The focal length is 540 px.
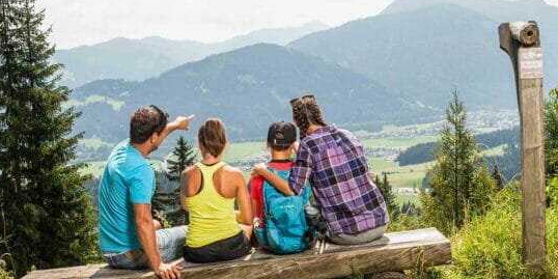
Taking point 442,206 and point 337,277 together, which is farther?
point 442,206

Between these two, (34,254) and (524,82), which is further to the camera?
(34,254)

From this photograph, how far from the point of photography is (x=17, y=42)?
22373mm

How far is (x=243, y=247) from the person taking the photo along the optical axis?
4.61 metres

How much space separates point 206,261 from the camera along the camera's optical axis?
4.52 m

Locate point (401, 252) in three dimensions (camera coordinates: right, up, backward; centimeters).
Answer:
(101, -93, -439)

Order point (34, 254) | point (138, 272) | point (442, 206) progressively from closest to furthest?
point (138, 272)
point (34, 254)
point (442, 206)

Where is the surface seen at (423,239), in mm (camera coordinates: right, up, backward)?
(1259, -867, -4651)

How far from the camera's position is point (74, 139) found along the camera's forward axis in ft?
76.1

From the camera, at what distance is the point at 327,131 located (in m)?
4.67

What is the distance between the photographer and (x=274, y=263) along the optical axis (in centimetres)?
434

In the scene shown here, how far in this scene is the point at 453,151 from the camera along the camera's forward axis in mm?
35088

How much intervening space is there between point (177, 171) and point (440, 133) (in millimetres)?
17469

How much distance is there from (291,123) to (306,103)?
0.73 ft

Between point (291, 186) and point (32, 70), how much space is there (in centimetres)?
2053

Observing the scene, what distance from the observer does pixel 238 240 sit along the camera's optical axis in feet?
15.0

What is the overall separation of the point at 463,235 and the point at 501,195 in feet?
3.42

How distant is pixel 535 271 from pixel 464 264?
61 centimetres

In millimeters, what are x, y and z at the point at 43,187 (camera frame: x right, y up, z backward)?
(-9257, -1881, -21254)

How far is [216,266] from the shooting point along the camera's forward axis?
14.3ft

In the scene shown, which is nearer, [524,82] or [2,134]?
[524,82]

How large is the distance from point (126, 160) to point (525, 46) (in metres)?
3.45

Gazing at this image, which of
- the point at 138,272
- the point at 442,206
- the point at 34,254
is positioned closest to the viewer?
the point at 138,272
